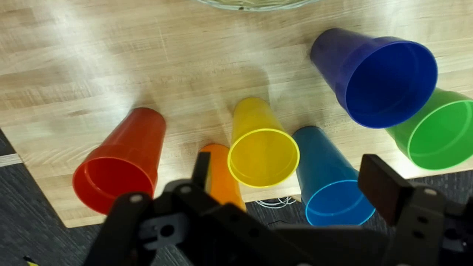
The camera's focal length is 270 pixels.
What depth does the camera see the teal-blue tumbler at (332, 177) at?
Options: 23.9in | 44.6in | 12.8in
12.8in

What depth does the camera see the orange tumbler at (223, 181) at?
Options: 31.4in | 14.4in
14.4in

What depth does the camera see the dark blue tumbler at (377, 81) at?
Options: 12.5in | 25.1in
12.5in

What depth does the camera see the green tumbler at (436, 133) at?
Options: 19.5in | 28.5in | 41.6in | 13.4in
13.4in

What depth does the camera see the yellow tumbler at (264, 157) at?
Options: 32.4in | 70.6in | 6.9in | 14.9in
14.9in

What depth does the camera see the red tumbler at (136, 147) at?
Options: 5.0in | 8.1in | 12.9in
12.9in

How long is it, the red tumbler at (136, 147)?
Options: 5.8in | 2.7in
5.8in

